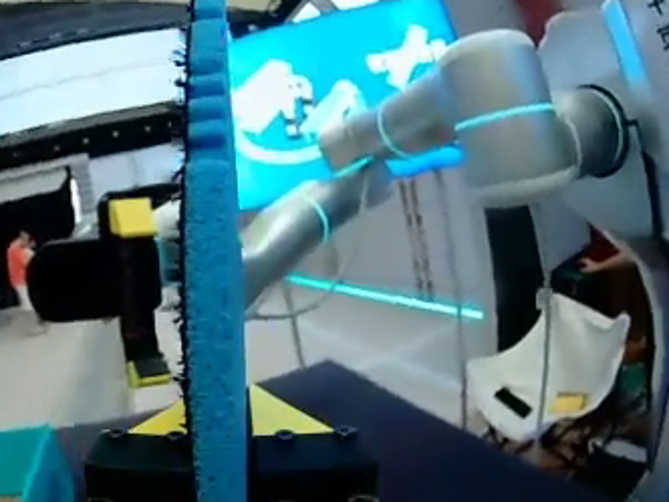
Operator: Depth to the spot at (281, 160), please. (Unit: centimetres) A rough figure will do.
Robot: 152 cm
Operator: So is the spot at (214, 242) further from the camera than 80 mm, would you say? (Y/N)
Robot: N
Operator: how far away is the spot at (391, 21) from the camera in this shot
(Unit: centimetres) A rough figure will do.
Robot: 141 cm
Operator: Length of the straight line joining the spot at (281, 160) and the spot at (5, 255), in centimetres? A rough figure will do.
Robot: 649 cm
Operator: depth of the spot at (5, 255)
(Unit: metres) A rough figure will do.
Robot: 5.46 m
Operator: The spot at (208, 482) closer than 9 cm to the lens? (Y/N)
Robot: Y
